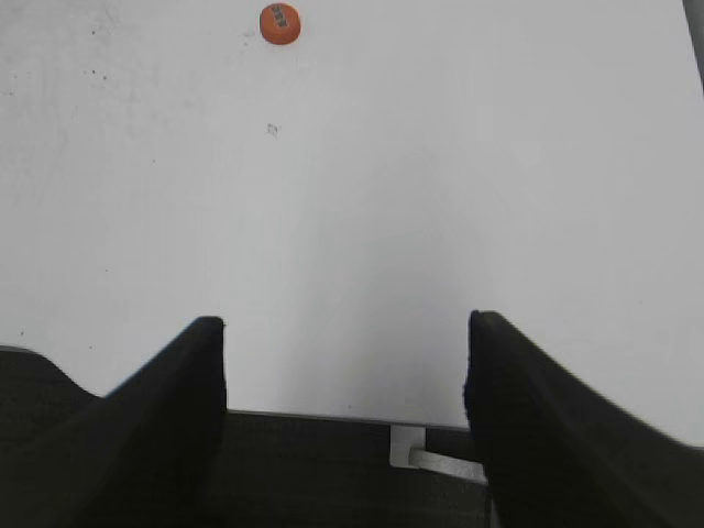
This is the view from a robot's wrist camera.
Tell me if point (x=504, y=25) is beyond 23 centimetres from the camera. (yes/no)
yes
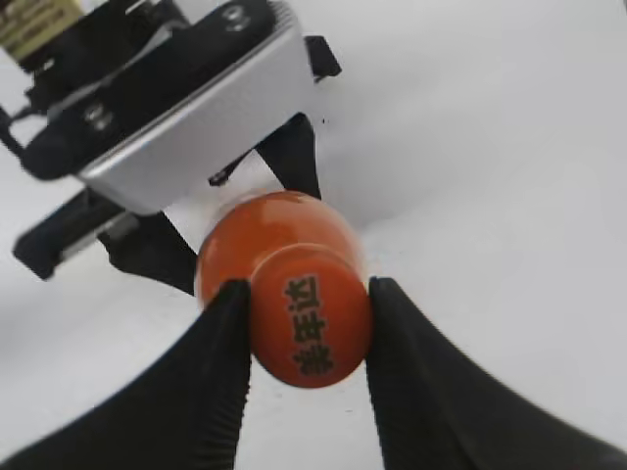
Tell me if the orange cap located at (x=311, y=315) is beyond 5 centimetres from the camera. (yes/no)
yes
